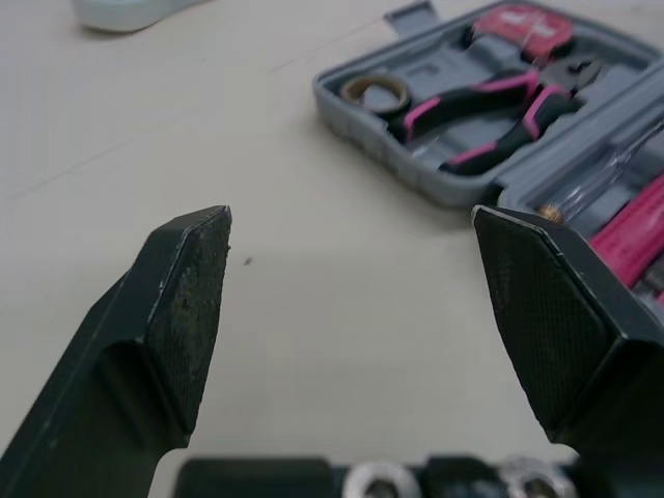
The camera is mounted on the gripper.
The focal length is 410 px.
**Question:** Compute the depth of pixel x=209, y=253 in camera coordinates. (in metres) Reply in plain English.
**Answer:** Looking through the camera, pixel x=209, y=253 is about 0.081 m away.

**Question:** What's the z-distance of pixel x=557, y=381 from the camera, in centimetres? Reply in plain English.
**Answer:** Along the camera's viewing axis, pixel x=557, y=381 is 6.6 cm out.

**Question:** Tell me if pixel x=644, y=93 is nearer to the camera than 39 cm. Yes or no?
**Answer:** yes

